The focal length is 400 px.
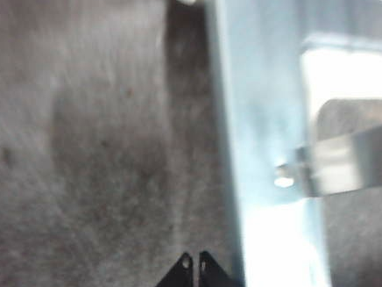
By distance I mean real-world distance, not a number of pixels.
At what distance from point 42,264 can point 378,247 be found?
157mm

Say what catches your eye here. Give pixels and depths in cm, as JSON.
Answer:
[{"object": "lowered door", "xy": [270, 133], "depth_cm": 15.7}, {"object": "grey table", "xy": [41, 178], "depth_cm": 12.0}]

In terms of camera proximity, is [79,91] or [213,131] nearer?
[79,91]

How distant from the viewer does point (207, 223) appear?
0.147m

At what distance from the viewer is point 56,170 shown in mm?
123

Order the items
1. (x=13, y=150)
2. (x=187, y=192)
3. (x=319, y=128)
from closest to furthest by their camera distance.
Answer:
(x=13, y=150) < (x=187, y=192) < (x=319, y=128)

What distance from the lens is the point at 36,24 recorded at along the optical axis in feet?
0.413

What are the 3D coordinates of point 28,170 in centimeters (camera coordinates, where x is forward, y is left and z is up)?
(11.9, 4.8, -0.8)

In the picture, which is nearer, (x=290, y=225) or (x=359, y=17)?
(x=290, y=225)

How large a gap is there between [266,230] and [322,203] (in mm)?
41

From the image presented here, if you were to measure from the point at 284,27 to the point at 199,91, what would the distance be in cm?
4.8

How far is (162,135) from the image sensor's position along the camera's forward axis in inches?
5.60

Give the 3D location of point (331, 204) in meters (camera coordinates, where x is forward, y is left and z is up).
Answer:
(0.180, -0.064, -0.028)

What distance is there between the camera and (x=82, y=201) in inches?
4.94

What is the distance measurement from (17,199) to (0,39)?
4.7 centimetres

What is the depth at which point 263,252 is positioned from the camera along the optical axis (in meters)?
0.148

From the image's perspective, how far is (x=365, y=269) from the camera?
0.612ft

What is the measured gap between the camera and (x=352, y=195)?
0.188 m
